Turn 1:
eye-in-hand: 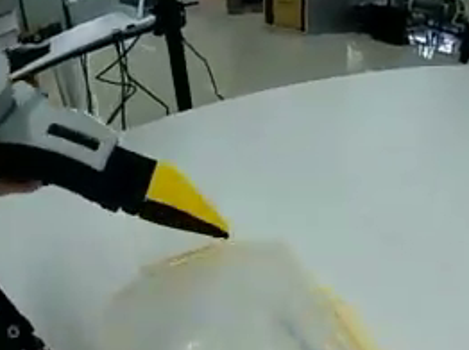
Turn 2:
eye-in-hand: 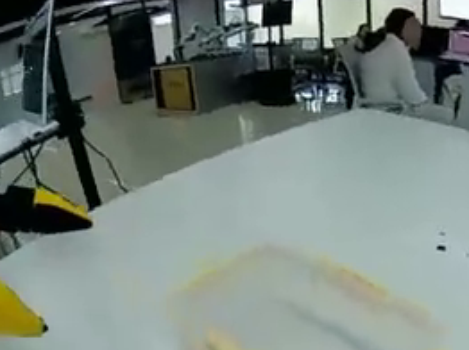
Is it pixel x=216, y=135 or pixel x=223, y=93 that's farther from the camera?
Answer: pixel x=223, y=93
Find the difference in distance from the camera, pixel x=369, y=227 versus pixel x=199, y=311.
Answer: 10.3 centimeters
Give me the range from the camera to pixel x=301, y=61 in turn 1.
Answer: 325.4 centimeters
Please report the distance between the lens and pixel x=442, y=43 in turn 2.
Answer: 322.5 centimeters
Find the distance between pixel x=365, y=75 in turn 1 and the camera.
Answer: 69.2 centimeters
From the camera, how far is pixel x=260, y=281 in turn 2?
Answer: 37.2 centimeters
